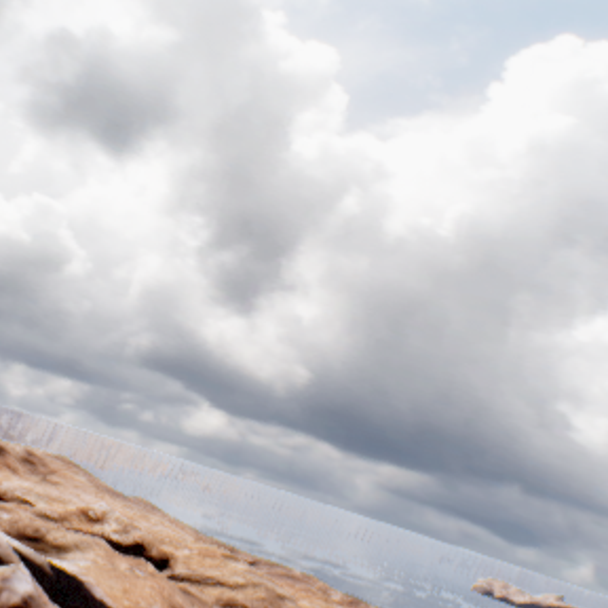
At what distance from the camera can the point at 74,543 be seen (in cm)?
2870

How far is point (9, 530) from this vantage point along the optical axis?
28030 mm

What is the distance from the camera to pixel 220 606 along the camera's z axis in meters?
33.7

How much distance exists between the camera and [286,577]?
6140cm

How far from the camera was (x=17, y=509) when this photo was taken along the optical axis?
3814cm

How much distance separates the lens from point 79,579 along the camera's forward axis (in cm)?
2482

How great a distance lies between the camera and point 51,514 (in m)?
39.4
